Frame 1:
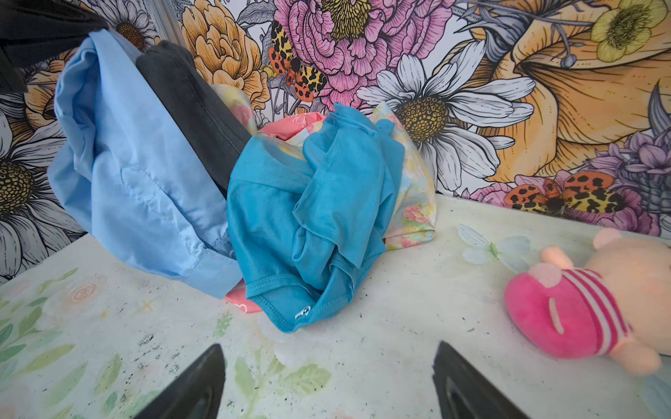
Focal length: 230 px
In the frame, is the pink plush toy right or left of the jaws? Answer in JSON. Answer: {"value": "right"}
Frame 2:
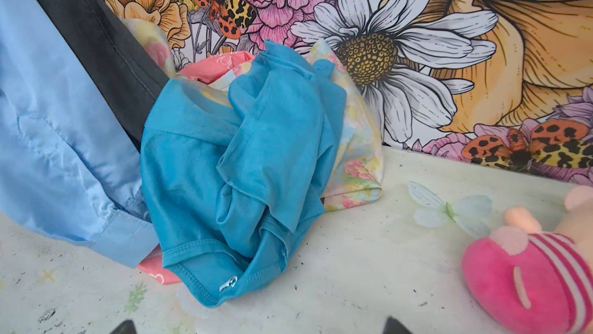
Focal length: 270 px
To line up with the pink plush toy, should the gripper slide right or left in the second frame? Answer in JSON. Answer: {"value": "right"}
